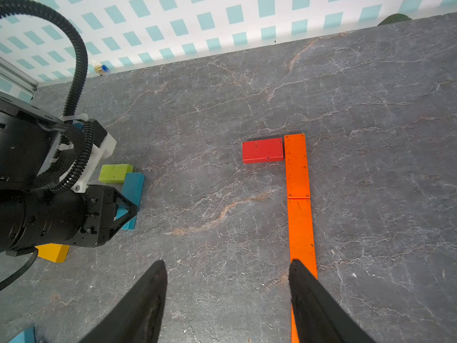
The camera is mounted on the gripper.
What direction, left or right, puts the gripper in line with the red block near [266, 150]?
right
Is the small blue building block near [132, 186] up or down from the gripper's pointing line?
down
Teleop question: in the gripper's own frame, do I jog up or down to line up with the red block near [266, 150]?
down
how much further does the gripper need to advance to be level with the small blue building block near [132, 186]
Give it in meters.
~0.216 meters
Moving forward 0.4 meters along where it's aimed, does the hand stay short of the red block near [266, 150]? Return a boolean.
false
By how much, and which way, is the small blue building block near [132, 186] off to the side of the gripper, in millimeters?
left 166 millimeters
